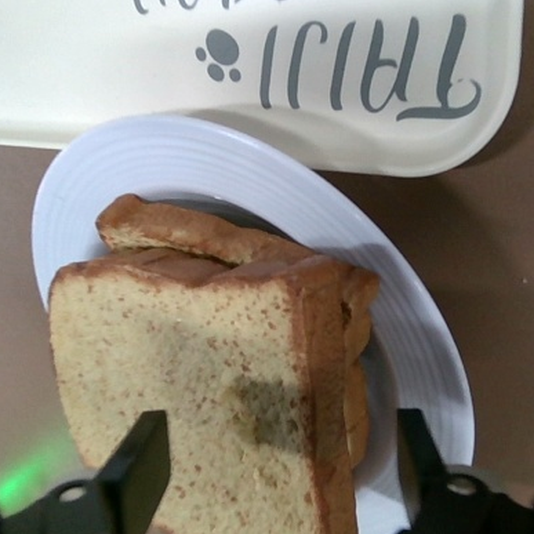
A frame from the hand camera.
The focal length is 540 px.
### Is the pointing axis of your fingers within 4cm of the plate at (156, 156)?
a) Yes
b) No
b

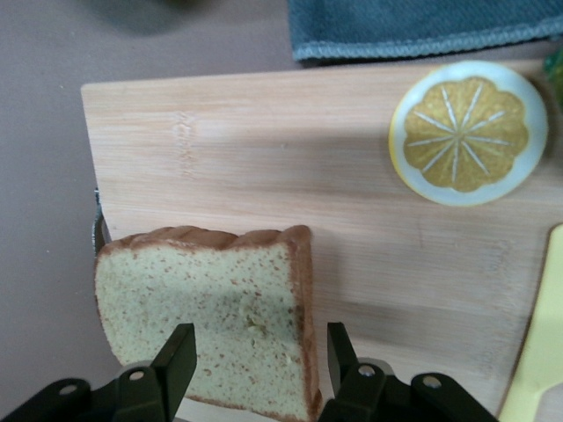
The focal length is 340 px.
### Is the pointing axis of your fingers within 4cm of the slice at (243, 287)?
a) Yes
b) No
a

